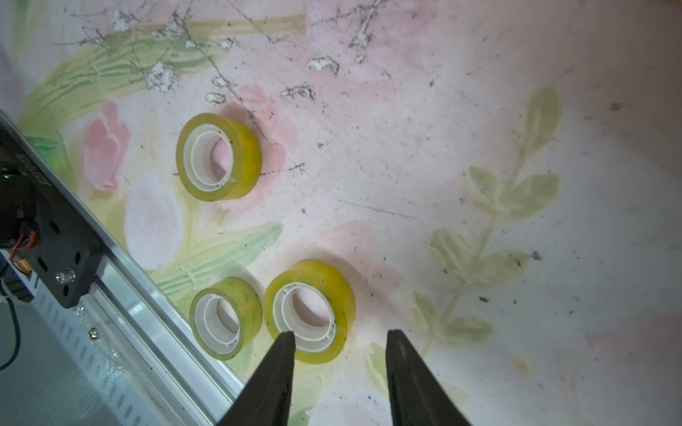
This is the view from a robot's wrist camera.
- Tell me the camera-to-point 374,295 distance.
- The camera is 13.0 centimetres from point 374,295.
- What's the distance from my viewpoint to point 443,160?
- Depth: 11.3 centimetres.
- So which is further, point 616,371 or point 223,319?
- Point 223,319 sits farther back.
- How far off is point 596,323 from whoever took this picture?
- I'd estimate 10.1 centimetres.
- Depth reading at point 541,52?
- Looks like 9.8 centimetres.
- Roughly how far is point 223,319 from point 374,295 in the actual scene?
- About 10.2 centimetres.
